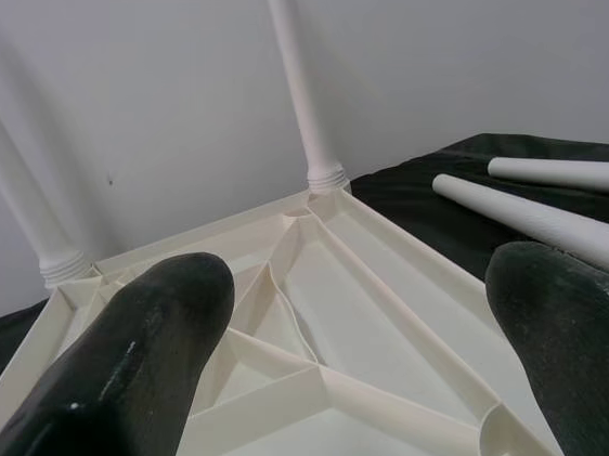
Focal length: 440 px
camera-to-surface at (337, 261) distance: 43.7 cm
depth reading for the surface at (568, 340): 7.2 cm
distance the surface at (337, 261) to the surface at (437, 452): 24.3 cm
